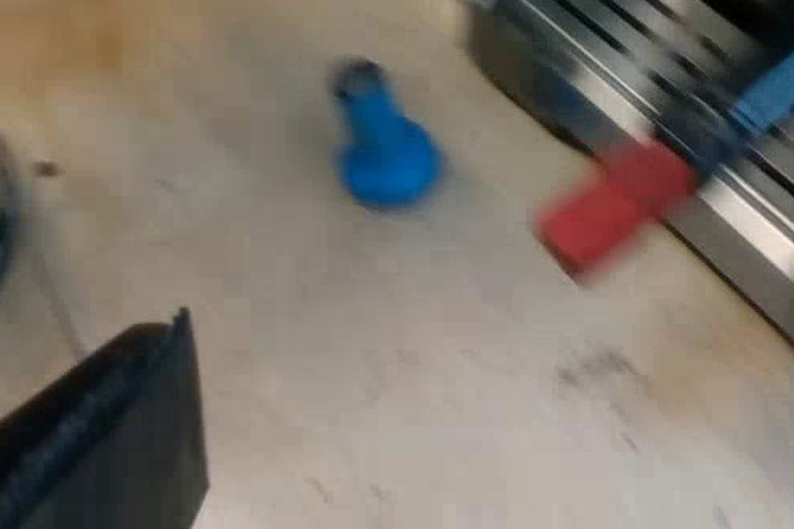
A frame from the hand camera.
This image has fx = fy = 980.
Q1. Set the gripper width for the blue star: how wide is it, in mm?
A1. not in view

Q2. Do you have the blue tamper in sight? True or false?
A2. true

